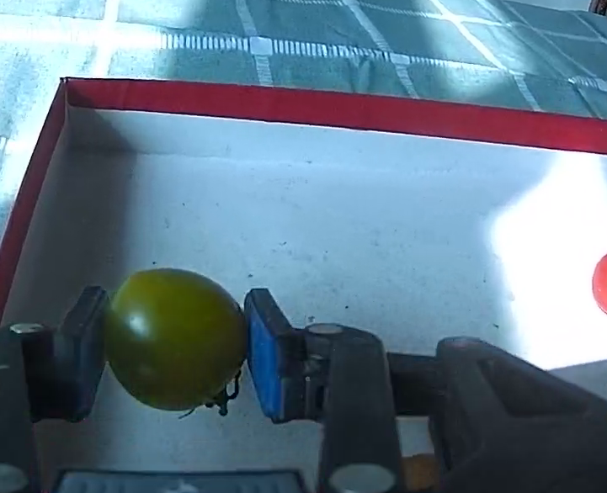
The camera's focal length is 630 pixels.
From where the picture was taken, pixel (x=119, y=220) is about 23.1 cm away.
